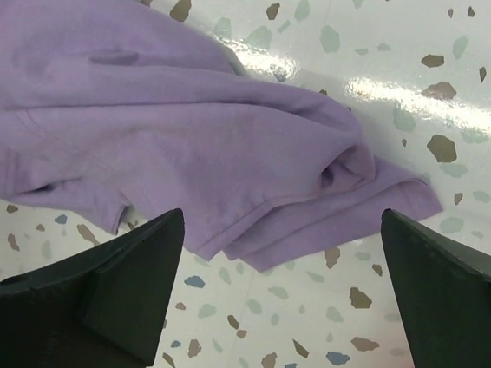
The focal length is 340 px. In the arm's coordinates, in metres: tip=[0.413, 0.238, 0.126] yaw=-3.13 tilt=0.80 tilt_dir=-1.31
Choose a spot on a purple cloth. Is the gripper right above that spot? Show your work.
Purple cloth: pixel (126, 109)
Going straight down, the gripper lands at: (310, 193)
Offset right in the image ≈ -0.112 m
Offset up in the image ≈ 0.053 m
Image right, in the arm's axes = (cos(yaw), sin(yaw)) = (cos(-3.13), sin(-3.13)) = (-1.000, -0.012)
Image up, in the arm's axes = (-sin(yaw), cos(yaw)) = (0.012, -1.000)
Move = offset right × image right + offset up × image up = -0.112 × (-1.000, -0.012) + 0.053 × (0.012, -1.000) = (0.113, -0.052) m
Goal = tip + move = (0.413, 0.238) + (0.113, -0.052) = (0.526, 0.186) m
Distance to move = √(0.113² + (-0.052)²) = 0.124 m
Lined up (within 0.02 m)? 0.124 ≥ 0.02, so no
